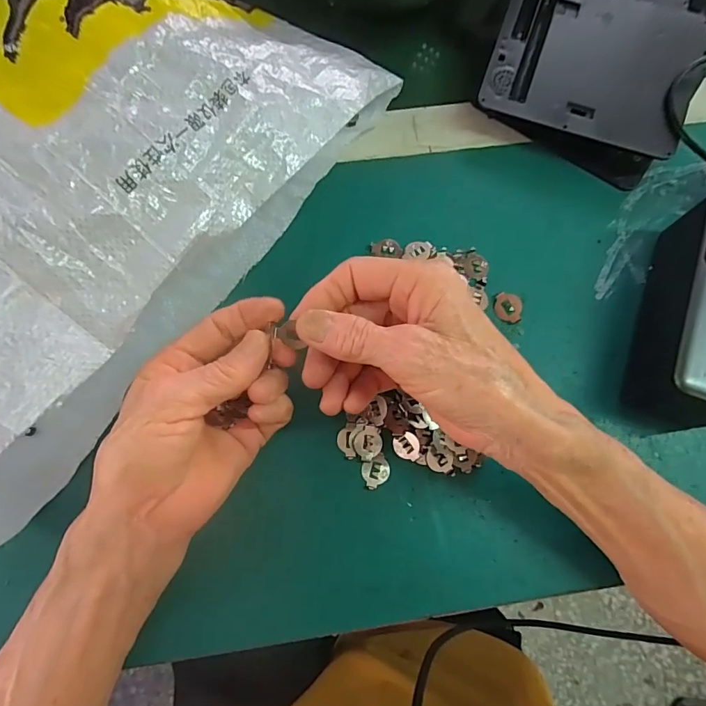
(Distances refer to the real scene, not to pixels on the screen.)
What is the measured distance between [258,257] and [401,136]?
0.14m

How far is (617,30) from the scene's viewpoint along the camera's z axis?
1.076 feet

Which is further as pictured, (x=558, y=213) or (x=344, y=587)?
(x=558, y=213)

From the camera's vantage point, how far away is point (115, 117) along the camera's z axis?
22.6 centimetres

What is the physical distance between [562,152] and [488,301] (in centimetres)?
12.8

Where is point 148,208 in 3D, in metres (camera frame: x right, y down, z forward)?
(-0.104, -0.071, 0.233)

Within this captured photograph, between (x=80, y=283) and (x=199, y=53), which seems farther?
(x=199, y=53)

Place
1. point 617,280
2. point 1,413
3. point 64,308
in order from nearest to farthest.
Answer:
point 1,413 → point 64,308 → point 617,280

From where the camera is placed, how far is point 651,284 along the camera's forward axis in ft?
0.98

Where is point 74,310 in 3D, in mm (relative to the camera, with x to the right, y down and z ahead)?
(-137, -19, 222)

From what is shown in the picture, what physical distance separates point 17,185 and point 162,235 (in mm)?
63

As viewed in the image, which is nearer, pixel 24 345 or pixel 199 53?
pixel 24 345

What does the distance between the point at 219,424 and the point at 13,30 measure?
0.23m

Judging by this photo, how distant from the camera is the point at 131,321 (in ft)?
0.77

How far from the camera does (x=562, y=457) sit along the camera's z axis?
190 millimetres

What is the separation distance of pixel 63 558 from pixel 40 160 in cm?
18.3

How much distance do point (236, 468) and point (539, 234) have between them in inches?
9.84

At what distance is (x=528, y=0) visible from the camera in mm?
338

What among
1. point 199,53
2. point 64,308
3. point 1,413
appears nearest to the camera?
point 1,413

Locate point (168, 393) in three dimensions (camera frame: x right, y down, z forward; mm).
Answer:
(-84, 19, 203)

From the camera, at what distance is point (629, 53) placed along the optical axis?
32.2cm

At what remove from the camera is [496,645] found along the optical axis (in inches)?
13.72

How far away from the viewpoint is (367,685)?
1.049ft
